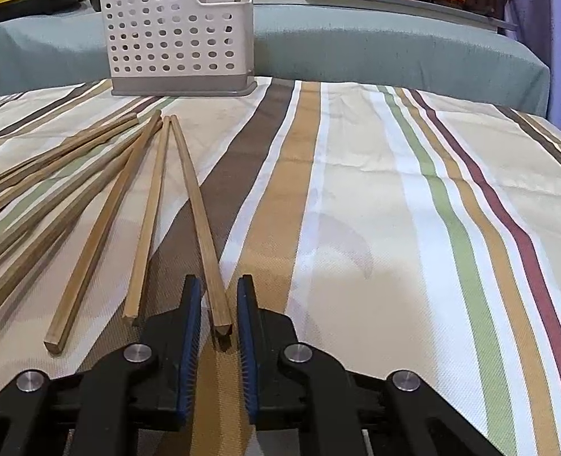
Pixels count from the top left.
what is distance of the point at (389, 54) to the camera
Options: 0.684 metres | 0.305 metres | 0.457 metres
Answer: 0.457 metres
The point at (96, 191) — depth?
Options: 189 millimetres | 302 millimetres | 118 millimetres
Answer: 189 millimetres
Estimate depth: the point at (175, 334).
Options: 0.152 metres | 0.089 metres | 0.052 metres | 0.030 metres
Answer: 0.089 metres
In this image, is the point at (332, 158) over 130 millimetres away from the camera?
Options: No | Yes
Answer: Yes
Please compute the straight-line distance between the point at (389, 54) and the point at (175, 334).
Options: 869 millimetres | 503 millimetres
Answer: 503 millimetres
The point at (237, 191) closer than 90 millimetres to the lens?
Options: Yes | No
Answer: No
